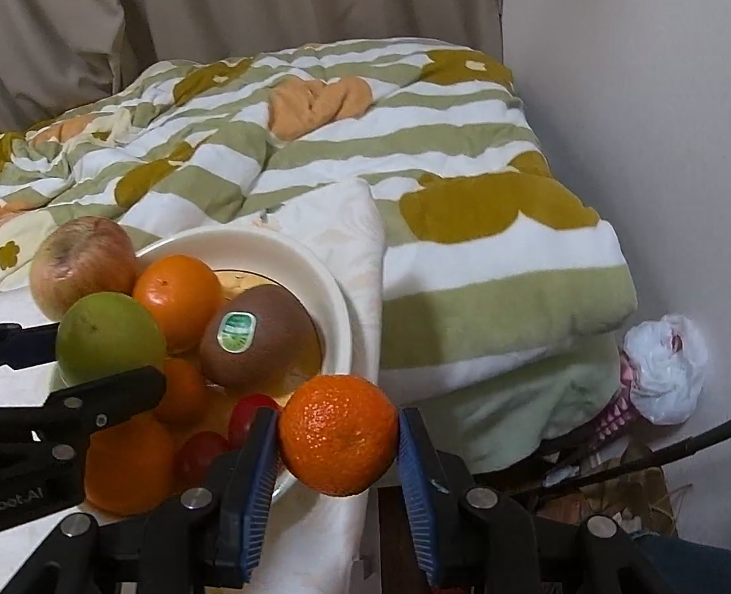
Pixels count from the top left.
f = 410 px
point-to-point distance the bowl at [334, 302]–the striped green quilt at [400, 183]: 35.5 cm
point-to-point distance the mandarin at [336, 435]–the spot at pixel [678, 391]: 56.8 cm
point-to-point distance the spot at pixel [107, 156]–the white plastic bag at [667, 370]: 111.6 cm
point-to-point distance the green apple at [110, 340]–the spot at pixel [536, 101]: 106.4 cm
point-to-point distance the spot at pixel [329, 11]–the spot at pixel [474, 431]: 122.4 cm
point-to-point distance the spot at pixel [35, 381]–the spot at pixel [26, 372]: 2.0 cm
